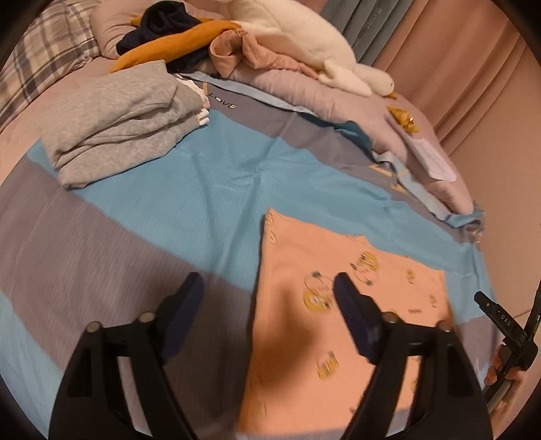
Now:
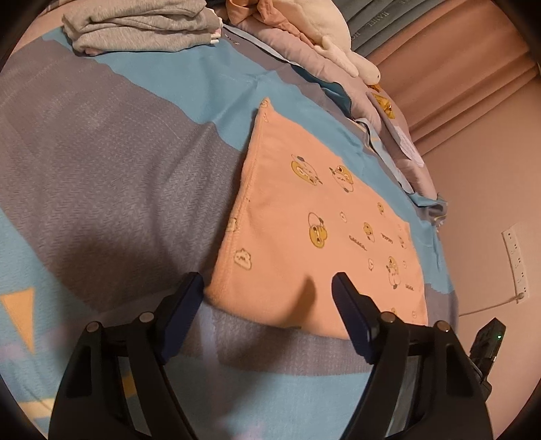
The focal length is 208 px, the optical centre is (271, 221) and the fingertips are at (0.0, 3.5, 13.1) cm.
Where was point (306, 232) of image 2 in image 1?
[315, 373]
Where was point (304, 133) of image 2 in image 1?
[319, 232]
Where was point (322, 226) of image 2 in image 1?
[332, 359]
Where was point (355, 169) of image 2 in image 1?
[382, 237]
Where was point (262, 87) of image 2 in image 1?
[267, 180]
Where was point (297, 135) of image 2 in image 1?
[310, 241]
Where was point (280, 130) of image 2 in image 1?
[290, 248]
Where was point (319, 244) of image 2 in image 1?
[329, 377]
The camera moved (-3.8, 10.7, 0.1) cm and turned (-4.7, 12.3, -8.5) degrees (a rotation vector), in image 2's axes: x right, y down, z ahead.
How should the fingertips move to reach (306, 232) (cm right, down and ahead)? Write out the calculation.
Match in image 1: (315, 373)
Lens distortion: too large to triangulate
Depth ≈ 15.3 cm
Right of the camera = (x − centre x) × depth / focal length = (306 − 271) × 15.3 / 208 = 2.6 cm
Down from the camera = (y − centre y) × depth / focal length = (232 − 221) × 15.3 / 208 = 0.8 cm
From the fingertips = (right, down, depth) − fingertips = (2.6, 0.8, 15.3) − (0.0, 3.5, 13.1) = (2.6, -2.7, 2.2) cm
Between the fingers? no
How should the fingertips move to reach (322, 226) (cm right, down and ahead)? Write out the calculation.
Match in image 1: (332, 359)
Lens distortion: too large to triangulate
Depth ≈ 16.8 cm
Right of the camera = (x − centre x) × depth / focal length = (322 − 271) × 16.8 / 208 = 4.1 cm
Down from the camera = (y − centre y) × depth / focal length = (226 − 221) × 16.8 / 208 = 0.4 cm
From the fingertips = (right, down, depth) − fingertips = (4.1, 0.4, 16.8) − (0.0, 3.5, 13.1) = (4.1, -3.1, 3.7) cm
Between the fingers? no
